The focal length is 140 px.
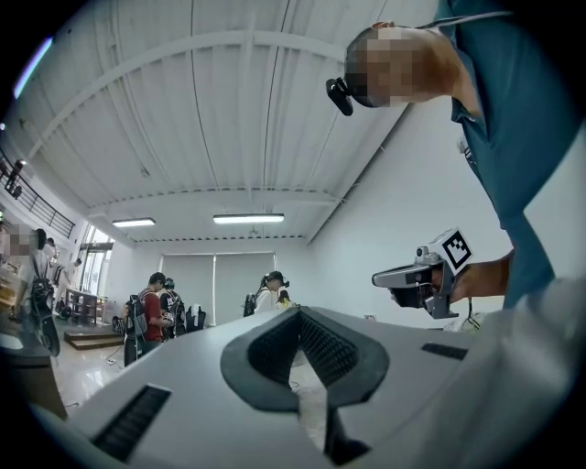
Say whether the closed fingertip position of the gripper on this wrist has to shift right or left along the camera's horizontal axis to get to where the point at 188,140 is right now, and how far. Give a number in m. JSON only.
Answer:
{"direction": "left", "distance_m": 1.214}

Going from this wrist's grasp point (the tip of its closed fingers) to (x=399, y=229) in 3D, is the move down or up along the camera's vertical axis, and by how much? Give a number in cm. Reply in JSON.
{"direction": "up", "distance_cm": 13.7}

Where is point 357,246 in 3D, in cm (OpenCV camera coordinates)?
(99.8, 16.1, 211.3)

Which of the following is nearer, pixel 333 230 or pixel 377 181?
pixel 377 181

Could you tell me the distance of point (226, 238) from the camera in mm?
3602

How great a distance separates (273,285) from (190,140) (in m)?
1.89

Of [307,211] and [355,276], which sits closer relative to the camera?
[355,276]

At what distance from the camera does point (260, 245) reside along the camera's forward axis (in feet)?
12.46

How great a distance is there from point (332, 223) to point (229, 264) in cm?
286.3

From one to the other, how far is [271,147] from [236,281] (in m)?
3.24

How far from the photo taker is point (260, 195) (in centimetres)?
209.6

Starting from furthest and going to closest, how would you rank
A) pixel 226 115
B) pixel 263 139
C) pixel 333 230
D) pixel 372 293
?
pixel 333 230, pixel 372 293, pixel 263 139, pixel 226 115

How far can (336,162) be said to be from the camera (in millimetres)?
1791

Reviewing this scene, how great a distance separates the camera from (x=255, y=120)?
1151 millimetres

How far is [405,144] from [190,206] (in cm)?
331.0

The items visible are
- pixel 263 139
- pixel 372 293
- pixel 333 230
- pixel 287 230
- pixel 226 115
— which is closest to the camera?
pixel 226 115

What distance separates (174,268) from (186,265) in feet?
1.27

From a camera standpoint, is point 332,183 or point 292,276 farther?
point 292,276

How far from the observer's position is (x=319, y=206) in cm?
276.2

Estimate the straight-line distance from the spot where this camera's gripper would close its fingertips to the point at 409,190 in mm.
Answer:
1696

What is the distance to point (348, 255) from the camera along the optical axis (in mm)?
2354

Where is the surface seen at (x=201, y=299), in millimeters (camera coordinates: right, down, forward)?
(-2419, 1642, 3033)

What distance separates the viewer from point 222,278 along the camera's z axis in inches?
132.75

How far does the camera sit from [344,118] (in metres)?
1.21

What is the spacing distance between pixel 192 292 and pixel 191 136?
357.6 centimetres

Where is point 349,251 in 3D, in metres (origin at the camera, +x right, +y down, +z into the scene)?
(0.941, 0.255, 2.320)

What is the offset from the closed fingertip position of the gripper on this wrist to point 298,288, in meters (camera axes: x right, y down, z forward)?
(0.069, 1.315, 3.465)
